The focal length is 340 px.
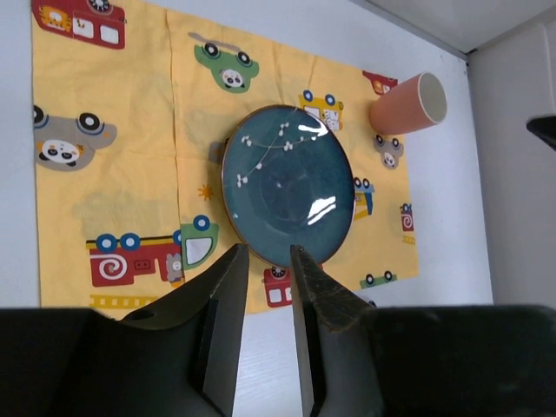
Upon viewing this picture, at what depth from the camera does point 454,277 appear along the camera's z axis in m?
0.691

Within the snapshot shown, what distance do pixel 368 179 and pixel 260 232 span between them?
24.1 cm

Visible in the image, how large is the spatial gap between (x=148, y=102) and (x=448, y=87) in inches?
26.58

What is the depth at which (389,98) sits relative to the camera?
0.542 meters

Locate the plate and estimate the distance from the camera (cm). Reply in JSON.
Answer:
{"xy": [287, 184], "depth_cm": 45.3}

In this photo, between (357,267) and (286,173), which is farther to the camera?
(357,267)

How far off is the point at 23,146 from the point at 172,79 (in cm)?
16.4

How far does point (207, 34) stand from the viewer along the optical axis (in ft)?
1.368

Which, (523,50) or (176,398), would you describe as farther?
(523,50)

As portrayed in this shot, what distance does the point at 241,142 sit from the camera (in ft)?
1.331

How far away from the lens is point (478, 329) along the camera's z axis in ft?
0.107

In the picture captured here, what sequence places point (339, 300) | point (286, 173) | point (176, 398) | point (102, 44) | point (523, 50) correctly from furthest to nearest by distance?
point (523, 50) > point (286, 173) > point (102, 44) > point (339, 300) > point (176, 398)

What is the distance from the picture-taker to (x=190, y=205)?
1.246 feet

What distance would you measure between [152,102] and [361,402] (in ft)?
1.273

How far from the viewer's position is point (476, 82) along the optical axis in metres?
0.859

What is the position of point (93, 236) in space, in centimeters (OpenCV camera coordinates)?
(-17.8, 2.2, 32.1)

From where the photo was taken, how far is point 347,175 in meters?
0.498

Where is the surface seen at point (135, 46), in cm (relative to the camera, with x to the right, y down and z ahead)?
(-15.7, -18.0, 36.3)
